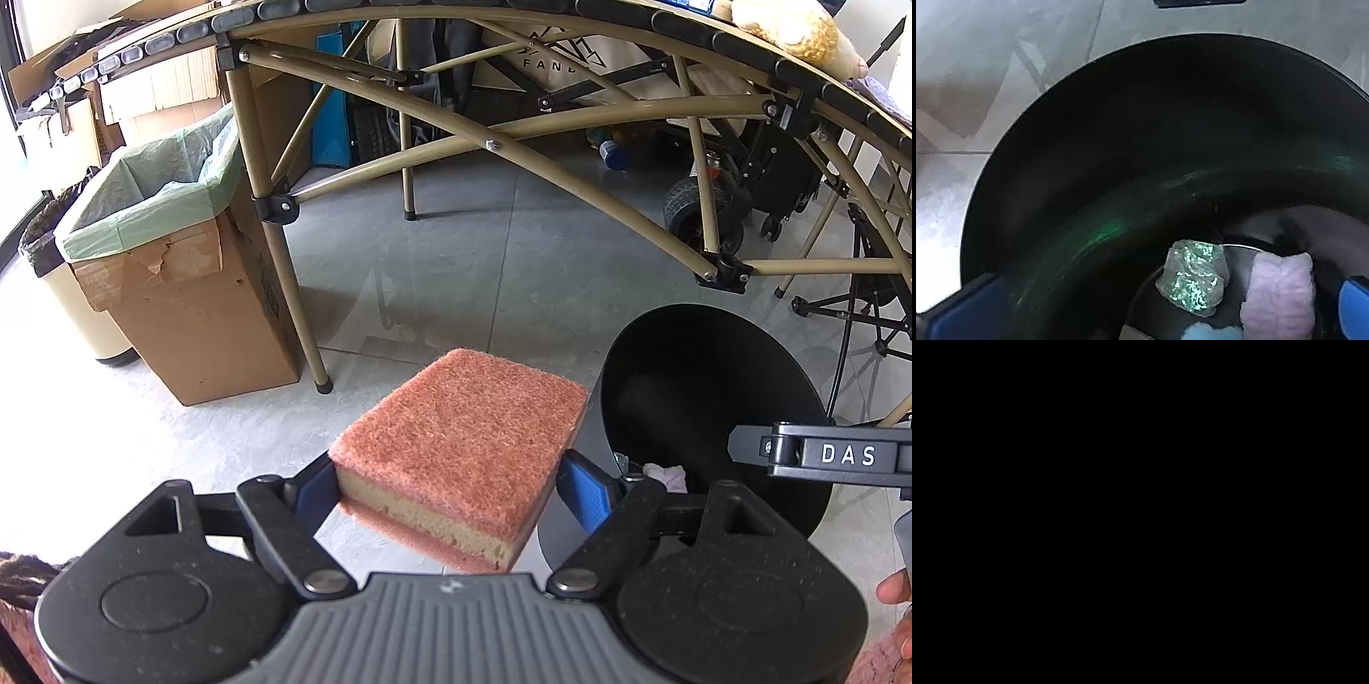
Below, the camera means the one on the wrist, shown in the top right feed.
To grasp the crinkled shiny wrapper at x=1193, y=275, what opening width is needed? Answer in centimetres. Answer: Around 5.6 centimetres, I'd say.
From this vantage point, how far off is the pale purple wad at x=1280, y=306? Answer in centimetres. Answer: 39.3 centimetres, roughly.
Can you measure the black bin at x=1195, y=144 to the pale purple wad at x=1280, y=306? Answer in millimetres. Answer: Close to 152 millimetres.
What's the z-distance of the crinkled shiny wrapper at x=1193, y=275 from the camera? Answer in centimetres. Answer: 43.2 centimetres.
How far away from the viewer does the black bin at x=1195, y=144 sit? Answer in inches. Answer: 13.9 inches or so.
